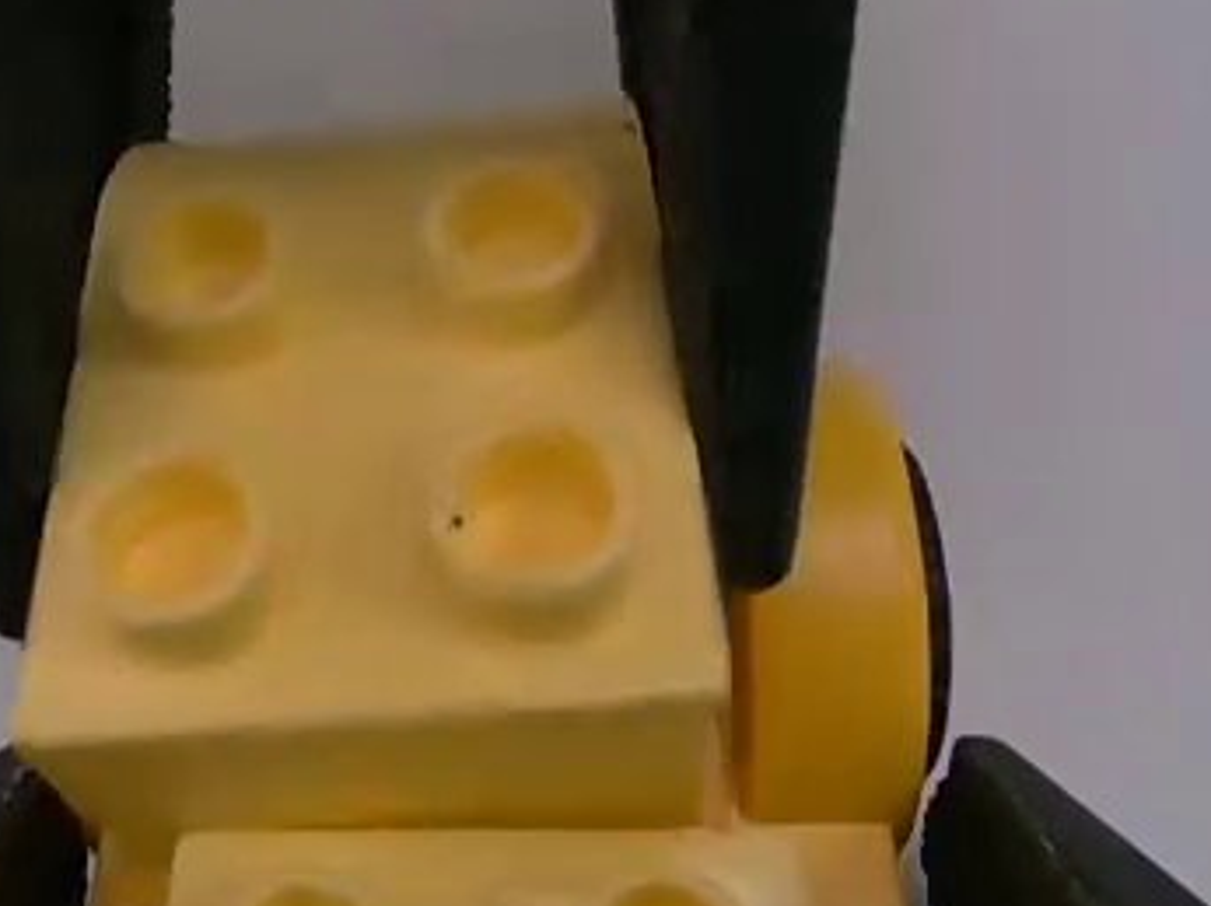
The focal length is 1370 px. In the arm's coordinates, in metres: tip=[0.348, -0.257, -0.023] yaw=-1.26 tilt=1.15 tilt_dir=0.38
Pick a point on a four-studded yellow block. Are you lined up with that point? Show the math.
Four-studded yellow block: at (369, 425)
Going straight down, the gripper lands at: (488, 823)
Error right in the picture: about -0.001 m
Error up in the picture: about 0.009 m
Picture right, in the arm's axes = (cos(yaw), sin(yaw)) = (cos(-1.26), sin(-1.26)) = (0.306, -0.952)
Picture up, in the arm's axes = (-sin(yaw), cos(yaw)) = (0.952, 0.306)
Move = error right * picture right + error up * picture up = -0.001 * (0.306, -0.952) + 0.009 * (0.952, 0.306) = (0.008, 0.004) m
Goal = tip + move = (0.348, -0.257) + (0.008, 0.004) = (0.356, -0.253) m
Length of the move = sqrt(0.008^2 + 0.004^2) = 0.009 m
Lined up (within 0.02 m)? 0.009 < 0.02, so yes
